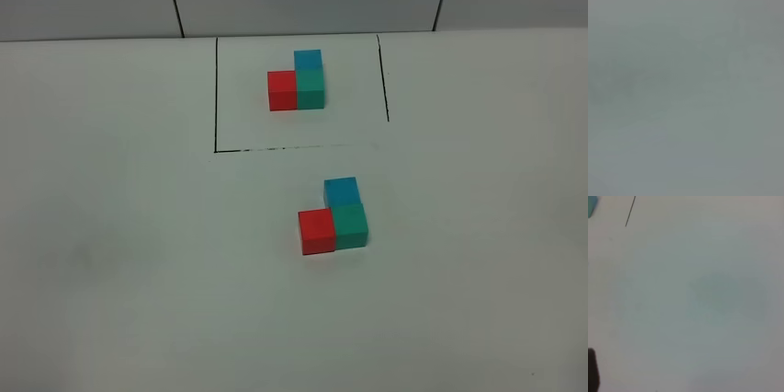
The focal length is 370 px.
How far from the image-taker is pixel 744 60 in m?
0.402

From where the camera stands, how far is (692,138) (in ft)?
1.138

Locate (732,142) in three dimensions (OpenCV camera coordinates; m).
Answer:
(0.043, 0.041, 0.348)

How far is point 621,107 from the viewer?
0.359 m

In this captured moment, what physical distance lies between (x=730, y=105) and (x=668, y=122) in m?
0.064

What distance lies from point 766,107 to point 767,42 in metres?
0.085

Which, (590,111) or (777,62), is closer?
(590,111)

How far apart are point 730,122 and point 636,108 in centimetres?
9.1

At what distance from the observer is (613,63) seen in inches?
15.24

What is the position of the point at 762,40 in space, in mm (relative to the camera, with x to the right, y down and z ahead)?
(85, -64, 420)

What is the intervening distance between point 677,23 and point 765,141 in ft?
0.546

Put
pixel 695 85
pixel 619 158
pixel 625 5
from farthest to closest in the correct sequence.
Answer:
1. pixel 625 5
2. pixel 695 85
3. pixel 619 158

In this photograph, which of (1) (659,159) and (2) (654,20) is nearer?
(1) (659,159)

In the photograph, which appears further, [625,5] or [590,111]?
[625,5]

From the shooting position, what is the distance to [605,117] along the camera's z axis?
35.2 cm

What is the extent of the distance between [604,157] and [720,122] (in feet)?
0.366

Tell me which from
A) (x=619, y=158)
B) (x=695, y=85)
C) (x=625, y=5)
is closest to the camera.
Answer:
(x=619, y=158)

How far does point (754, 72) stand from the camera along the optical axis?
395 mm

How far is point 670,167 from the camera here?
330 millimetres

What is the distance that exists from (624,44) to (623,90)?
6.0cm

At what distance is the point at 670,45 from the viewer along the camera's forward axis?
0.407 meters

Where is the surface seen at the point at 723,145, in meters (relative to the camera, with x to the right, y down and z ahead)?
(0.034, 0.043, 0.346)

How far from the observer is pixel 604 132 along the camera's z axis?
0.343 metres
